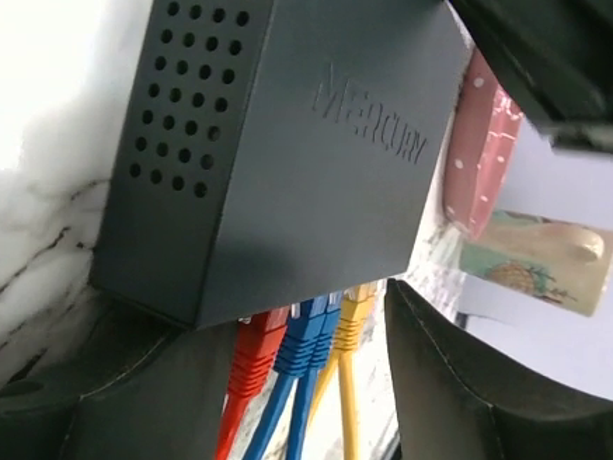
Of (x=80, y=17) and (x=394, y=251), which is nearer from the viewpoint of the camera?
(x=80, y=17)

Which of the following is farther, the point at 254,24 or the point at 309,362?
the point at 309,362

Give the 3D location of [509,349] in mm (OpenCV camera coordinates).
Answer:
(274, 161, 732)

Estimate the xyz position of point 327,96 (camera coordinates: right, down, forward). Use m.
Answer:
(0.005, -0.029, 0.120)

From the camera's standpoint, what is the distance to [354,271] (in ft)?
0.544

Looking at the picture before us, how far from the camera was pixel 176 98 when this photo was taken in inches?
3.93

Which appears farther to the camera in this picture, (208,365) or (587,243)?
(587,243)

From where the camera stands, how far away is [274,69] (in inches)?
3.88

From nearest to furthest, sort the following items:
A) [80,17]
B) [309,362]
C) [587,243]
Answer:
1. [80,17]
2. [309,362]
3. [587,243]

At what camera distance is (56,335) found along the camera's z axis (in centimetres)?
10.3

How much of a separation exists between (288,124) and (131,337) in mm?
50

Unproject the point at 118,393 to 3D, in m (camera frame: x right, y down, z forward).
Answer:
(-0.024, 0.021, 0.072)

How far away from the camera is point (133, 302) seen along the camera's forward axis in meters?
0.103

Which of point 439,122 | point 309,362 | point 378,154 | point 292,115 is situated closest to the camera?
point 292,115

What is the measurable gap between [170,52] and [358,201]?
7.2cm

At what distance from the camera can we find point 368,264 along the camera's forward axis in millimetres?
177

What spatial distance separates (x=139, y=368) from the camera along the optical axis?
84 millimetres

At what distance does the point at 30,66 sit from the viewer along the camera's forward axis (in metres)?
0.083

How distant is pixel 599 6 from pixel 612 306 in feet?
1.902

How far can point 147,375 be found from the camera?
83mm

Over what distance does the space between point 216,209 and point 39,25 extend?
0.039 meters
